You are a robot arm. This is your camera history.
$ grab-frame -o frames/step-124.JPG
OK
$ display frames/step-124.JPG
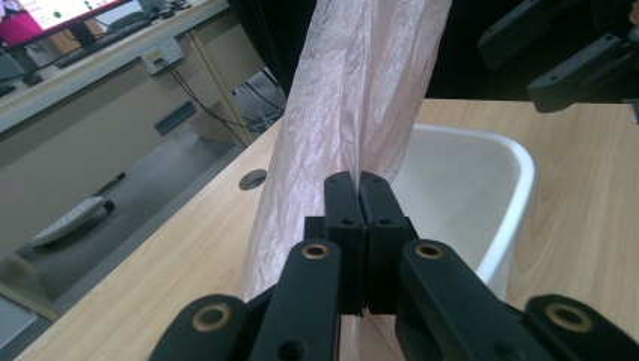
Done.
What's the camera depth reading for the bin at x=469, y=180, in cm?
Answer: 21.1 cm
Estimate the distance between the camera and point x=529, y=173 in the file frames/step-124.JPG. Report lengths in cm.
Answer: 15.7 cm
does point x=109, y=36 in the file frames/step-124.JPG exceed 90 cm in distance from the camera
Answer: Yes
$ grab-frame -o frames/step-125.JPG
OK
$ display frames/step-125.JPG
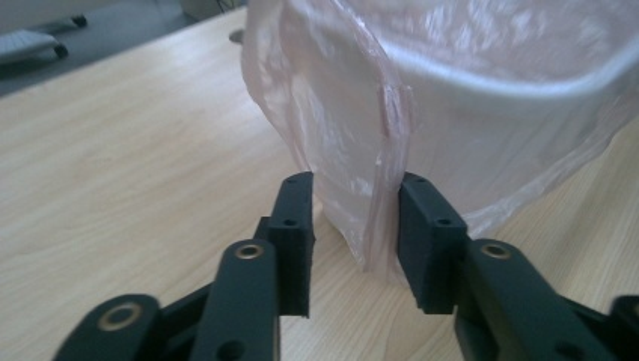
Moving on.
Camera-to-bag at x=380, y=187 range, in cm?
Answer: 9.7 cm
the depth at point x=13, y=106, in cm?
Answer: 35.5 cm
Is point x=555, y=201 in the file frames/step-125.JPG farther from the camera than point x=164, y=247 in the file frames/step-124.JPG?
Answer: No
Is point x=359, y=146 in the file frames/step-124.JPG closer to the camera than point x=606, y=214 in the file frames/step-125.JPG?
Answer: Yes
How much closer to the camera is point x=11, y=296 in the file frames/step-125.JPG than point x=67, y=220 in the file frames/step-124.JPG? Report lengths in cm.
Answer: 148.4 cm
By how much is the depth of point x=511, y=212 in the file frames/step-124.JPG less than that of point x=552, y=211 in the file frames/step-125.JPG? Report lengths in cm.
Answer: 10.7 cm
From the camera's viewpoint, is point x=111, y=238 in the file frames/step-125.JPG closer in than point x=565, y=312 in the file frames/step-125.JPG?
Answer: No
